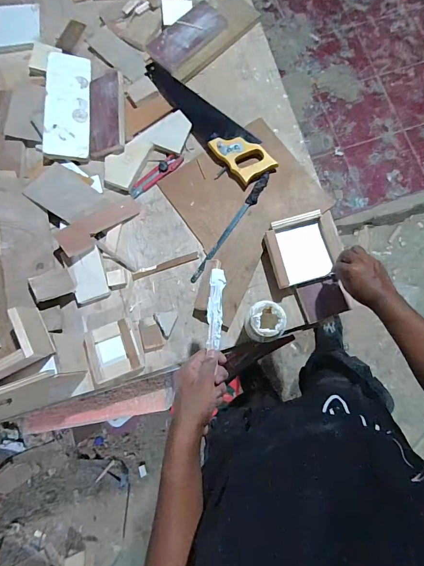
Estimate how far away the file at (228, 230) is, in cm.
76.3
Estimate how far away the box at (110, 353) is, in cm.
68.9
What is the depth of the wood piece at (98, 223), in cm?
73.1
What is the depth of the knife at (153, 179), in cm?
78.7
